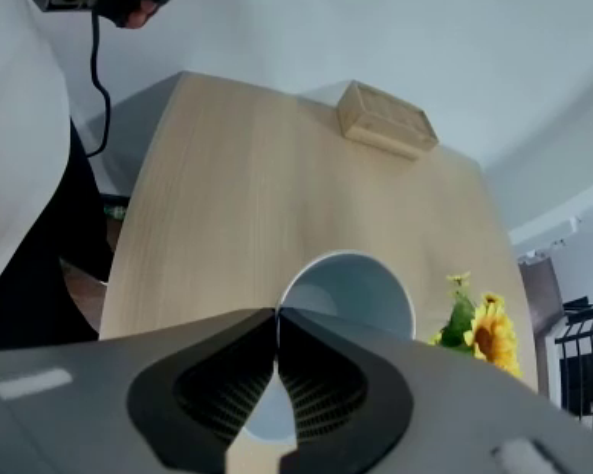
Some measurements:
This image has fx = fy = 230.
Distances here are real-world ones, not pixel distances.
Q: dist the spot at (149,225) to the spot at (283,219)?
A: 19.3 centimetres.
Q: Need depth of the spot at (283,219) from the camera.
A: 35.1 centimetres.
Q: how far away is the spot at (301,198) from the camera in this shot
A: 37.6 centimetres.
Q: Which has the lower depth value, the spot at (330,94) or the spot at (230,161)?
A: The spot at (230,161).
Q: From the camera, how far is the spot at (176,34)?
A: 30.3 centimetres.
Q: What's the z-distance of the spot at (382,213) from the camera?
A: 43.2 centimetres.
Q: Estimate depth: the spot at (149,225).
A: 27.3 centimetres.
